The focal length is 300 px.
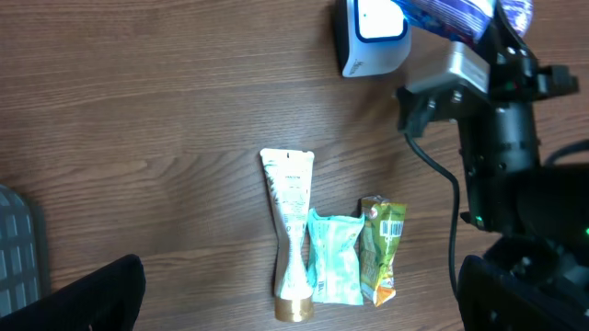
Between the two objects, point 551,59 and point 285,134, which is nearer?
point 285,134

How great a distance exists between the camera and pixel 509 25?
254mm

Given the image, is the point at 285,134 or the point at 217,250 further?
the point at 285,134

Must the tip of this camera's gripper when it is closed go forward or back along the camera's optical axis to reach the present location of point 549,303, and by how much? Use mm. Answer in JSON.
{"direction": "back", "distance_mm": 30}

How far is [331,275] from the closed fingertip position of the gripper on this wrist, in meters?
0.312

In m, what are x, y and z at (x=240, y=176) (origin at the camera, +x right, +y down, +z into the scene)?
(-0.075, 0.014, 0.407)

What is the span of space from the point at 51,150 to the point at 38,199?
0.063 m

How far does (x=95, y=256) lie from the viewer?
0.370 meters

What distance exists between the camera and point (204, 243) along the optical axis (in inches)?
15.43

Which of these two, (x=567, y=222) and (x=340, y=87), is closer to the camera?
(x=567, y=222)

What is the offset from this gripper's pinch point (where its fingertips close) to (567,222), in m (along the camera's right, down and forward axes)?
(0.183, 0.004, 0.104)

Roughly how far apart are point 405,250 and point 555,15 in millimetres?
493

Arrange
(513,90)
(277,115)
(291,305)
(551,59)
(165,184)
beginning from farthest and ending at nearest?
(551,59)
(277,115)
(165,184)
(291,305)
(513,90)

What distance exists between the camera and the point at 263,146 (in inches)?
16.34

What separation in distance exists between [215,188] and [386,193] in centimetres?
24.3

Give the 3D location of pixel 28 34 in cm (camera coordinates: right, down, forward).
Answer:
(-34.4, -17.0, 38.1)

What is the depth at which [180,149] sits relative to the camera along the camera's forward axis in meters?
0.398

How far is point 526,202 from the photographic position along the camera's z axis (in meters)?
0.226

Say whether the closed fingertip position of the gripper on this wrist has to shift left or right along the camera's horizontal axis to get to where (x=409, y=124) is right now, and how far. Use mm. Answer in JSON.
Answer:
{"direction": "right", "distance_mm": 87}

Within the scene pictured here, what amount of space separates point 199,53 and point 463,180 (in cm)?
43.5

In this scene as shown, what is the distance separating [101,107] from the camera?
1.270ft

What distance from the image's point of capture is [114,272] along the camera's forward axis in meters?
0.082

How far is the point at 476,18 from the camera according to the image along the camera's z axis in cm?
24.9

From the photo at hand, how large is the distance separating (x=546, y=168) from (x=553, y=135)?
36.8 cm

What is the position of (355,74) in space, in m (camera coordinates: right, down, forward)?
(0.087, -0.134, 0.435)

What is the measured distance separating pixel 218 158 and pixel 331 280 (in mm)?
220

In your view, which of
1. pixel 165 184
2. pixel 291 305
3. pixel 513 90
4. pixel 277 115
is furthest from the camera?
pixel 277 115
